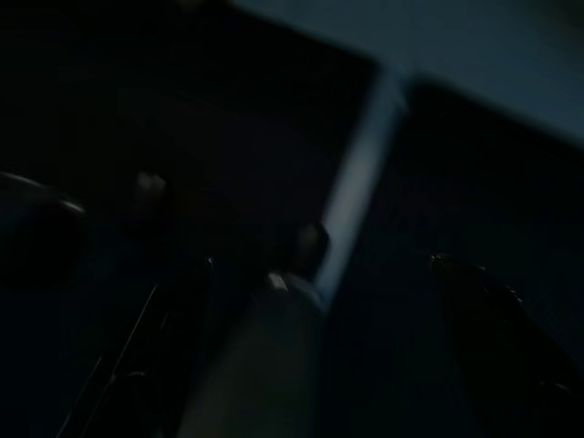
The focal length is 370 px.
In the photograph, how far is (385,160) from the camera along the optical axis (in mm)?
646

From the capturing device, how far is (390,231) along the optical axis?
2.126ft

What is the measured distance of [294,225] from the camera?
663 mm

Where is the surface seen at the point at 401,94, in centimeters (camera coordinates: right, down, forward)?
(19.1, -20.8, 64.1)

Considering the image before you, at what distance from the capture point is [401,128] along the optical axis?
0.64 metres

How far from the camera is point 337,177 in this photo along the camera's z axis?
0.66 meters

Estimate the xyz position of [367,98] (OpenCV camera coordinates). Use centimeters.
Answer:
(13.3, -20.4, 64.8)

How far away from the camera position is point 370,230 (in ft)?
2.14

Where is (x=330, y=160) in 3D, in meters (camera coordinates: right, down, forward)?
(0.070, -0.097, 0.656)

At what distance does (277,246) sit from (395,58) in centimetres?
38.6

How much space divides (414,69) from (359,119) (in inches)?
4.94

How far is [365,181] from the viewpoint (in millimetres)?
650

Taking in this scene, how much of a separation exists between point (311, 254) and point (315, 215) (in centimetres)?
6.8

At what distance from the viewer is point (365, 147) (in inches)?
25.52

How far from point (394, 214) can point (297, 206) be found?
17.1 centimetres

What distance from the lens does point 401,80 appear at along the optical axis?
2.098 feet

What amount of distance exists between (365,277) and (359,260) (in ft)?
0.10

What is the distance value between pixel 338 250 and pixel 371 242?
6.1 cm
